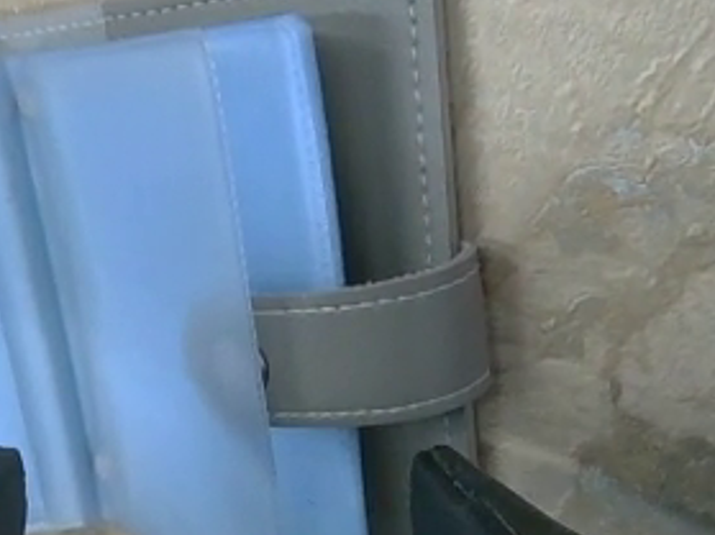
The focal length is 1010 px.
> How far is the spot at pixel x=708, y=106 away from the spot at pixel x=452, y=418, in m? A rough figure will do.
Approximately 0.06 metres.
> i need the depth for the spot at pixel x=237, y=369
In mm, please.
That's 153 millimetres.
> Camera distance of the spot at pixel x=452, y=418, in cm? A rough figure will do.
Close to 16 centimetres.
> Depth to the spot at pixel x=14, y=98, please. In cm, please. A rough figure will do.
I'd estimate 18 centimetres.
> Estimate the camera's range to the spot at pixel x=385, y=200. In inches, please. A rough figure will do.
The camera is 6 inches from the spot at pixel x=385, y=200.
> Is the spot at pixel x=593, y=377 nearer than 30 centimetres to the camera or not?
yes
